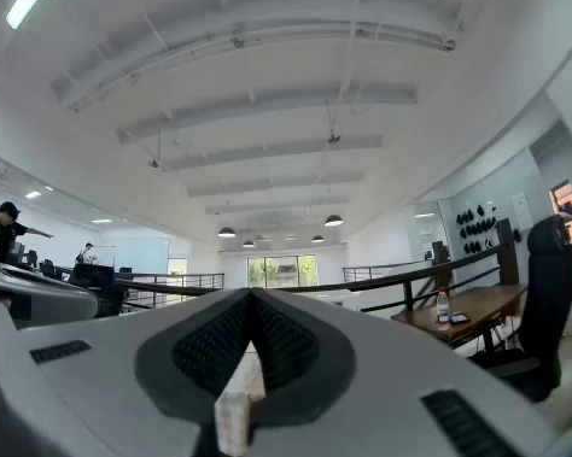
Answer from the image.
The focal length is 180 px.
> I want to know how far the spot at pixel (x=171, y=106) is from the camera. (Unit: m) Leave out the unit.
2.11
> What's the distance to the spot at pixel (x=228, y=112) from the camera position (m)? Leave out the unit.
2.40
> Checking: how far is the spot at pixel (x=298, y=187) from my camera right now (m)? Leave out the unit.
5.45
